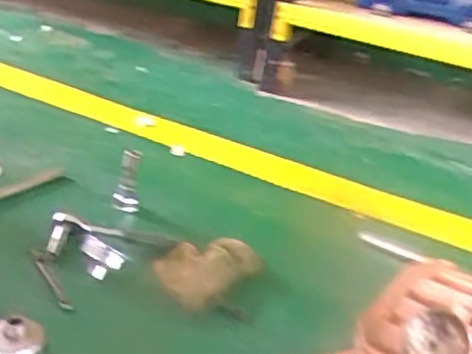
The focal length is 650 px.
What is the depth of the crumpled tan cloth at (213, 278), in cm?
95.8
